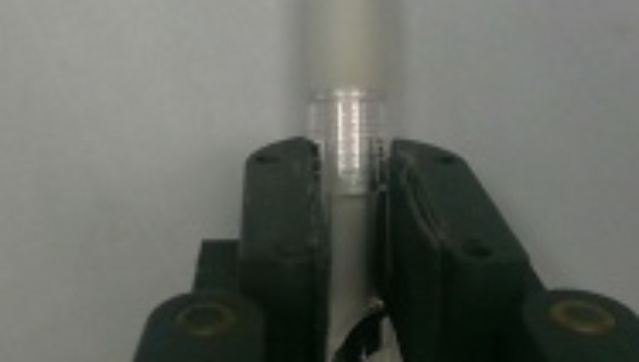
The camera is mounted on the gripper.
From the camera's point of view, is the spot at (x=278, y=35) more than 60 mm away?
yep
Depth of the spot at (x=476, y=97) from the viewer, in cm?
11.5 cm
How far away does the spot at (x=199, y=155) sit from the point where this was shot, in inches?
4.5 in
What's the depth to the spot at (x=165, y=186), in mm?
113 mm
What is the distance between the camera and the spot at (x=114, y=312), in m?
0.113 m
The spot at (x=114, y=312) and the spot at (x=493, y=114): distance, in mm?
66 mm
